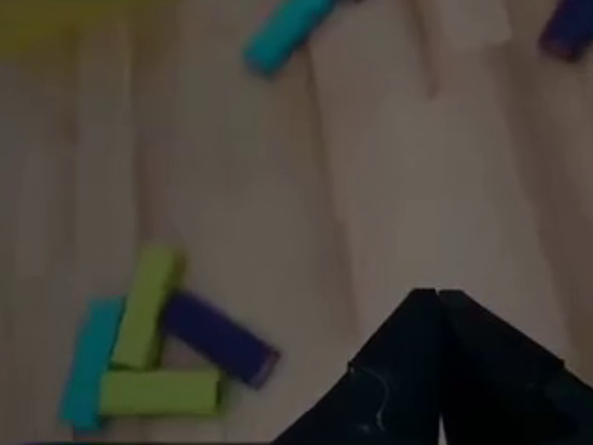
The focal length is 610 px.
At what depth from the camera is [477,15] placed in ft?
1.28

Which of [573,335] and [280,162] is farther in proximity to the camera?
[280,162]

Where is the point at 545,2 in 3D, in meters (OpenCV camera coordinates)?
(0.161, -0.143, 0.375)

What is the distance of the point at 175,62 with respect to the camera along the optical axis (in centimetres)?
46.7

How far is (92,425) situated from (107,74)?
10.16 inches

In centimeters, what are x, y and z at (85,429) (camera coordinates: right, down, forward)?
(-12.2, 12.1, 37.8)

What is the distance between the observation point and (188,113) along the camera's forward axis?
445 millimetres

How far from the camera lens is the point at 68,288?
0.43 metres

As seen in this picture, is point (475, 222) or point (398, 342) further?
point (475, 222)

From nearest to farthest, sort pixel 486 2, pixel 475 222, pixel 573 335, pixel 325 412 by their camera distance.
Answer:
pixel 325 412, pixel 573 335, pixel 475 222, pixel 486 2

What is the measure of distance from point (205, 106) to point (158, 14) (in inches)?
4.10

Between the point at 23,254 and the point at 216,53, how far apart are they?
19.6 cm

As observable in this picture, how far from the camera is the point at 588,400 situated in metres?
0.06

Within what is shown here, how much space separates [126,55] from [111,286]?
0.18 meters

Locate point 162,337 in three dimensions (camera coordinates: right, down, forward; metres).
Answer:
(-0.080, 0.069, 0.386)

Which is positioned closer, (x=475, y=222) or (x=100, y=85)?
(x=475, y=222)

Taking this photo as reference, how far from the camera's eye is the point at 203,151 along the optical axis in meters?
0.43

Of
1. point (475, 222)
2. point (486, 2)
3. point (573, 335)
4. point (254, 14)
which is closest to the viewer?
point (573, 335)

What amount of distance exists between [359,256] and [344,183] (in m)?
0.05

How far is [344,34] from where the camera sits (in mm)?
422

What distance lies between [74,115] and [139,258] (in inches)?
5.50

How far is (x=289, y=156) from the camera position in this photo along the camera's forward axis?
403mm

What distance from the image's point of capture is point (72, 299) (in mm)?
423
